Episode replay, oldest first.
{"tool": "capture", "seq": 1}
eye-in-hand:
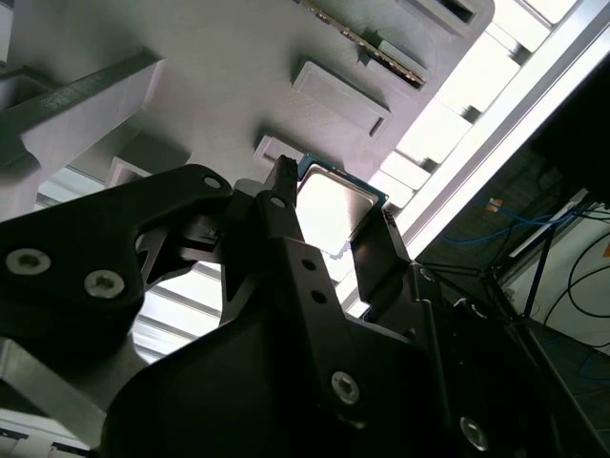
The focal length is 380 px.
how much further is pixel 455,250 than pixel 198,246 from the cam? 1241 mm
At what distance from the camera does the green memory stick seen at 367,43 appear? 187 mm
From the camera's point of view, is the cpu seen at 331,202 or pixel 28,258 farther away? The cpu seen at 331,202
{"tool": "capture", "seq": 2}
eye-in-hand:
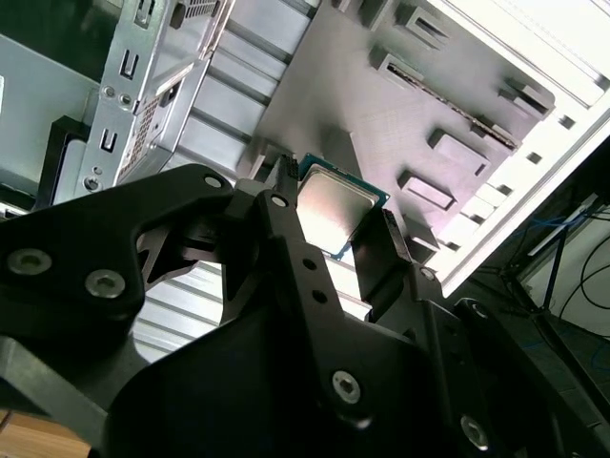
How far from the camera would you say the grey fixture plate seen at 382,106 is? 330 mm
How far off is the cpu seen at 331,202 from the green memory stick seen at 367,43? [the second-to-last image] 94 mm
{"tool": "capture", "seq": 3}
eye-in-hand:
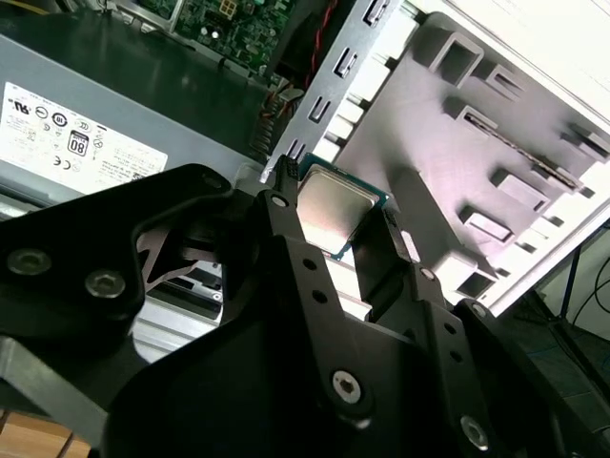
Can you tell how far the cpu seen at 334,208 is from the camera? 148 mm
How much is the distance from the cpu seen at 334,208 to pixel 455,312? 59 mm
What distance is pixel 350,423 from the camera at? 58 mm
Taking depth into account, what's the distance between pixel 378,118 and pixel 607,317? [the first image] 1568 mm
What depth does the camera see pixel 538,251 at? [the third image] 424 mm
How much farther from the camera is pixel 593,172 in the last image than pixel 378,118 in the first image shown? 153 mm
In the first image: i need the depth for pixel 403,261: 128 mm
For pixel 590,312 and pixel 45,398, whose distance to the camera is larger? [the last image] Pixel 590,312
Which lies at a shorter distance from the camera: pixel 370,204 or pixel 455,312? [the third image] Pixel 455,312
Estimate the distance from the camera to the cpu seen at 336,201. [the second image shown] 148 mm
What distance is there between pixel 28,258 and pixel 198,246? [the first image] 51 mm
